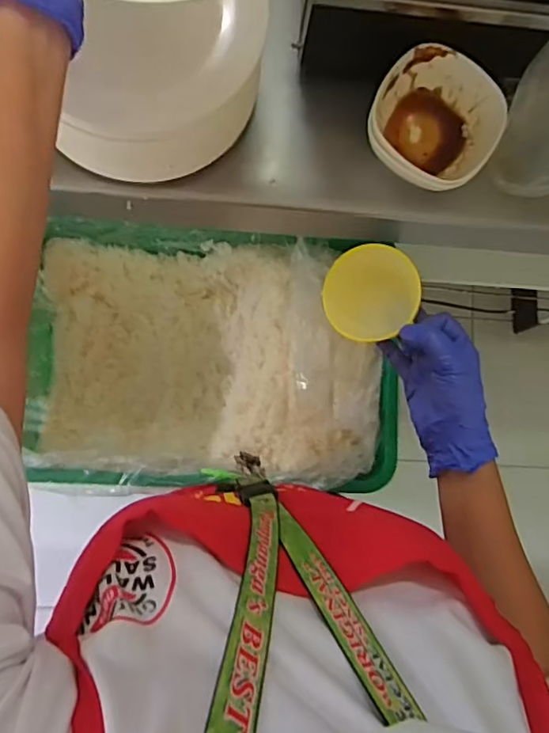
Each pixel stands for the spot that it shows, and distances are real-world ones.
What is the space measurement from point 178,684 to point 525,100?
59.4cm

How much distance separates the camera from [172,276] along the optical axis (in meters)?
0.877

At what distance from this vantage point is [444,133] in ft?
2.135

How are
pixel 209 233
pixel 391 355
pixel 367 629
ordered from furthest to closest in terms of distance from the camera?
pixel 209 233 > pixel 391 355 > pixel 367 629

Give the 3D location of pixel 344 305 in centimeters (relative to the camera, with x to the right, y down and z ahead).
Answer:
(6.5, -5.7, 53.3)

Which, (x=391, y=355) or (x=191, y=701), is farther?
(x=391, y=355)

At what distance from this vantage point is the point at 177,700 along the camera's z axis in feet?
0.731

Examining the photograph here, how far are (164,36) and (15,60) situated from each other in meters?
0.207

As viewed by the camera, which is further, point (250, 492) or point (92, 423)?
point (92, 423)

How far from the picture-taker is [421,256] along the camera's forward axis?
1.626 meters

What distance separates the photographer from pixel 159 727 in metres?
0.209

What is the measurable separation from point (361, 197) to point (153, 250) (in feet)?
1.080

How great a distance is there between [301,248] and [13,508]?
57.8cm

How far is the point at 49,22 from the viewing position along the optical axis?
14.60 inches

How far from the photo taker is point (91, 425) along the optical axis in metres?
0.911

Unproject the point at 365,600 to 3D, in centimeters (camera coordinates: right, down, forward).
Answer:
(4.7, 12.2, 29.9)

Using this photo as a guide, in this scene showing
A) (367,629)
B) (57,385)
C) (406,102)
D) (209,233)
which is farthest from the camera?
(57,385)

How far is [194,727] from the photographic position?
21.4 cm

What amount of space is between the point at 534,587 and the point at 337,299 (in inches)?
11.43

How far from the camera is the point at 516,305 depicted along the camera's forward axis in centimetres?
154.4

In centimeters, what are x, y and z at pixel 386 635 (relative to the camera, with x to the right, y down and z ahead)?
(5.4, 13.1, 27.9)

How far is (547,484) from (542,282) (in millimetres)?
715
